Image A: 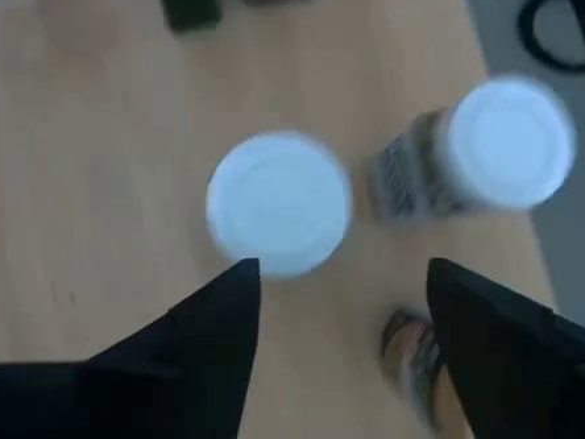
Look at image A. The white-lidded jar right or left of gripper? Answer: right
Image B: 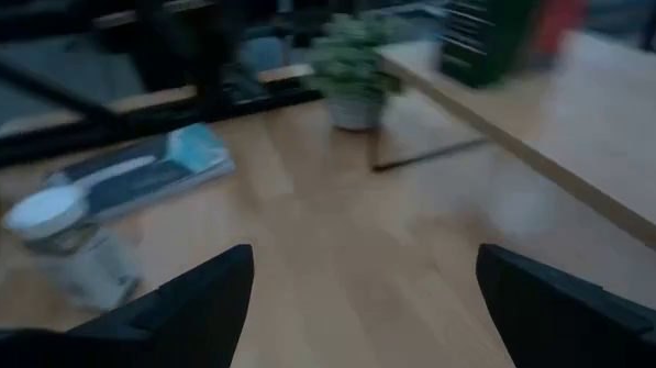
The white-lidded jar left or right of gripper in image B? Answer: left
